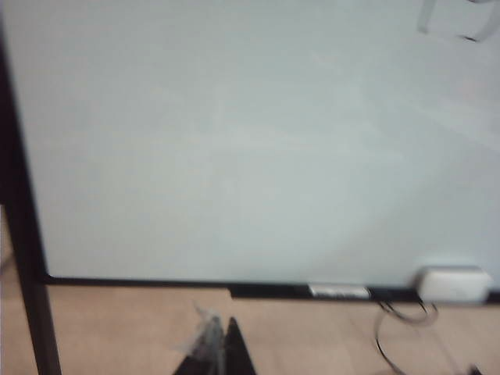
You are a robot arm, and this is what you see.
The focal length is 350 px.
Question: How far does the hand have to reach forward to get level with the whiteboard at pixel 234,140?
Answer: 40.3 centimetres in the pointing direction.

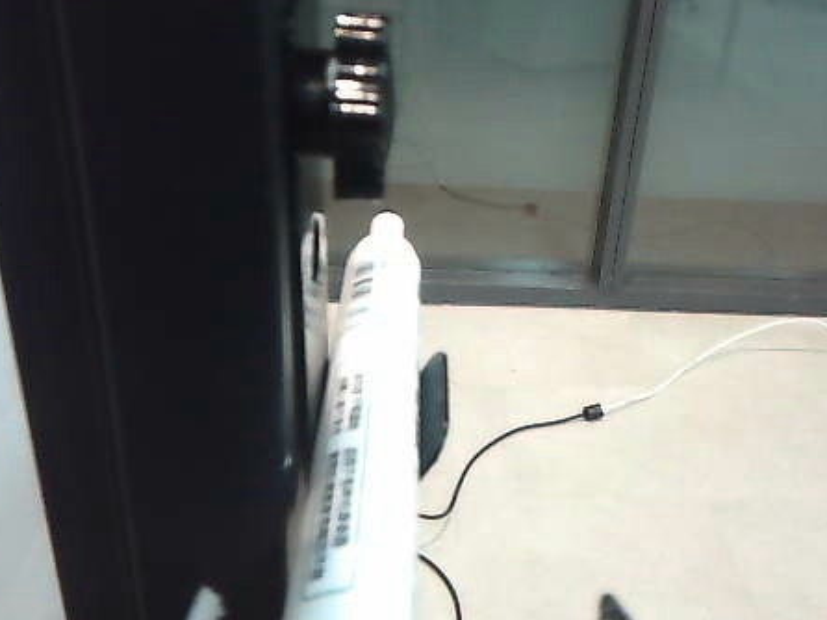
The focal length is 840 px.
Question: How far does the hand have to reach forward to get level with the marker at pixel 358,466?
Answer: 1.7 centimetres in the pointing direction.

